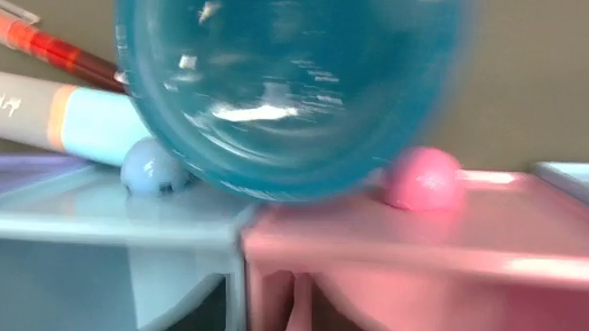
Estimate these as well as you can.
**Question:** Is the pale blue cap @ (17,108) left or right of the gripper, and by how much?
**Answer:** 8.7 centimeters to the left

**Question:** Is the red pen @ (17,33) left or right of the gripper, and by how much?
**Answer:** 8.8 centimeters to the left

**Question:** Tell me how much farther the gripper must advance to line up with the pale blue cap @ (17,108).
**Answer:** 5.0 centimeters

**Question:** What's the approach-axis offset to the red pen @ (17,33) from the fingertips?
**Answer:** 7.0 centimeters

